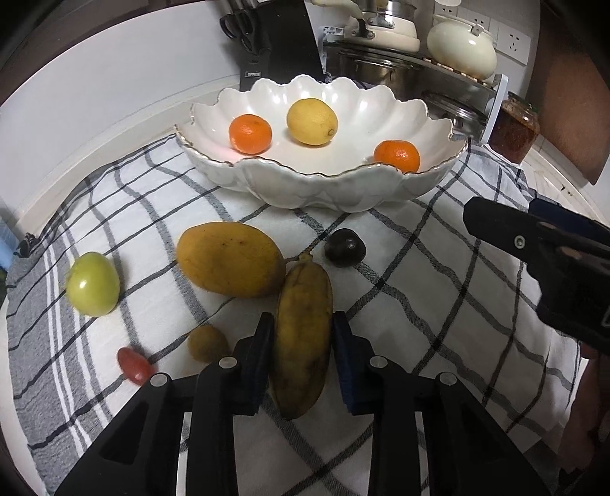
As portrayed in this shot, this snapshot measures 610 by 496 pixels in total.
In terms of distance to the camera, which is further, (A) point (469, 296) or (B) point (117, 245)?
(B) point (117, 245)

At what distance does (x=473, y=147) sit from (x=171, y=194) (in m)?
0.43

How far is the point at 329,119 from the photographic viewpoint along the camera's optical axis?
21.6 cm

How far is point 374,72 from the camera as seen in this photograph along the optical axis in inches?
13.78

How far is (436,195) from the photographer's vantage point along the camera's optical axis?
8.52 inches

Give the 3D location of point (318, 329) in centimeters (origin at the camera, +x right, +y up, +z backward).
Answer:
(0.8, -3.2, -10.3)

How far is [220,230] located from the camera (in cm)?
13.7

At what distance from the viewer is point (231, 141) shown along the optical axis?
0.22 metres

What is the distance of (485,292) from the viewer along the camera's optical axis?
149 millimetres

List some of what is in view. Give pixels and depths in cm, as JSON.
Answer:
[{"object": "checked cloth", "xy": [419, 305], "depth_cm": 14.5}, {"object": "scalloped bowl", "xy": [343, 190], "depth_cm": 13.4}, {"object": "banana", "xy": [302, 336], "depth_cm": 10.0}, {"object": "mango", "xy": [230, 260], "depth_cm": 12.8}]

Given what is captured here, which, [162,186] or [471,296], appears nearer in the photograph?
[471,296]

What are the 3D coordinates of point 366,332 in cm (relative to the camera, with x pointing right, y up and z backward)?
(4.0, -4.5, -13.6)

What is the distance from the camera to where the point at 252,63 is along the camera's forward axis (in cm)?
29.7

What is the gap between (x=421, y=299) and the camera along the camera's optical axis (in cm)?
14.8

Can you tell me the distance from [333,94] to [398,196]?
0.749 ft

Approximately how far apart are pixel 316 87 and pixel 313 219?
24.0 centimetres

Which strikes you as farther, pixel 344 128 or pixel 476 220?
pixel 344 128

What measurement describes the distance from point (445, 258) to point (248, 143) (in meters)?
0.22
